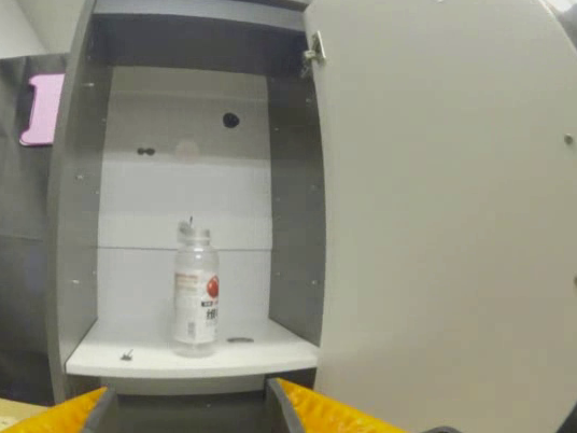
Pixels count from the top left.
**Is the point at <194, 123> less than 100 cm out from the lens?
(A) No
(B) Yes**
B

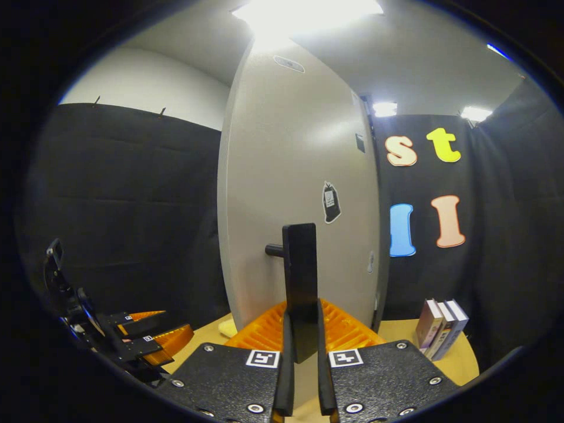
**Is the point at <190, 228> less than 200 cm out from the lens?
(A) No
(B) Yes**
B

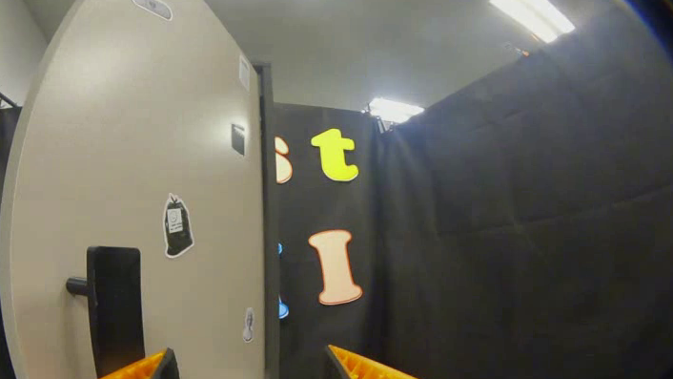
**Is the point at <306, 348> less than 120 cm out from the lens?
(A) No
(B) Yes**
B

